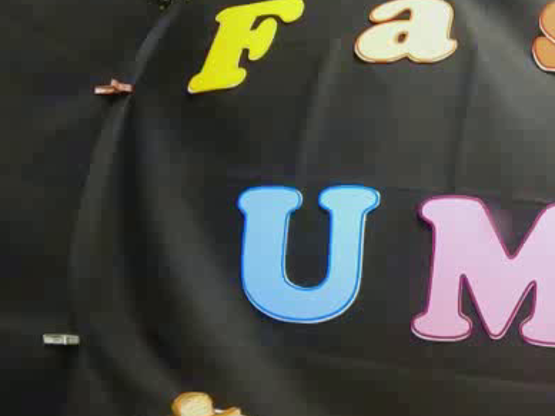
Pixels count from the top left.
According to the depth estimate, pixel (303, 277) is 93 cm from the camera.
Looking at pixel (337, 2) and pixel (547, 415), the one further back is pixel (337, 2).
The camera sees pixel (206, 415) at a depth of 68 cm.
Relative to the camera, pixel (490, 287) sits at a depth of 75 cm.
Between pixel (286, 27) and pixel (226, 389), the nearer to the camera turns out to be pixel (226, 389).
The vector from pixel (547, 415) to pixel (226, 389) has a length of 67 cm.
